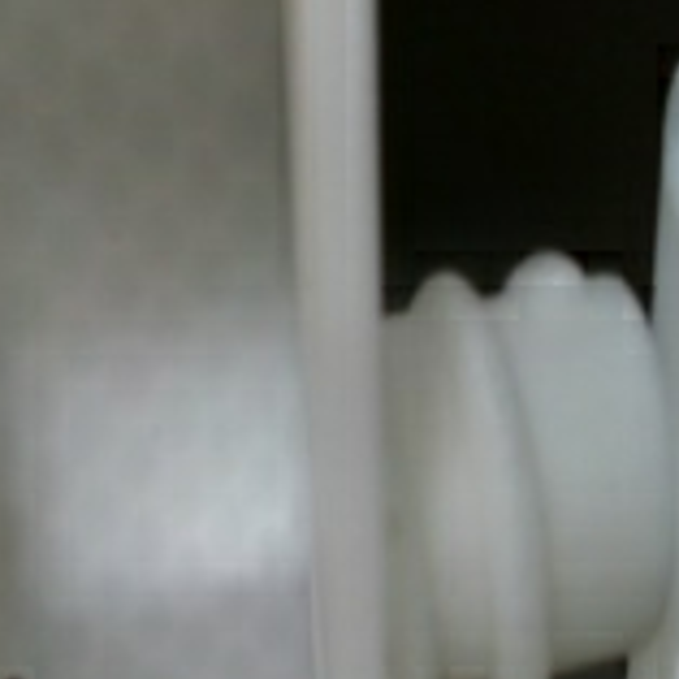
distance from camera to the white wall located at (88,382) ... 3 in
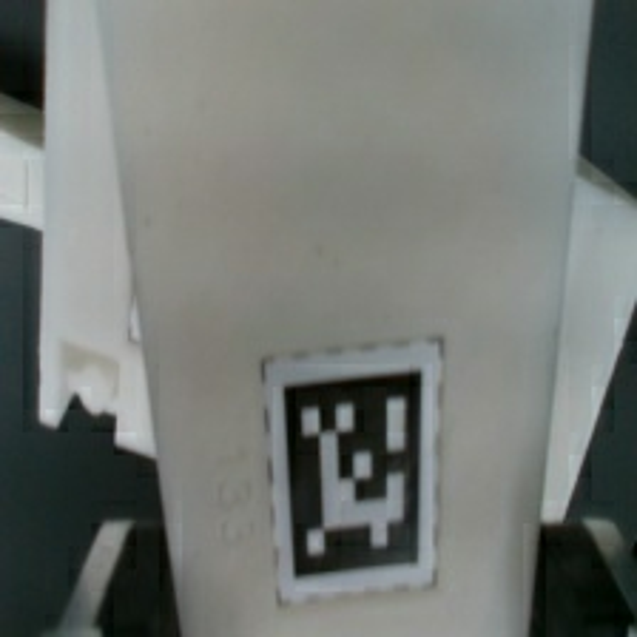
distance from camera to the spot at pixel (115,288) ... 4 in
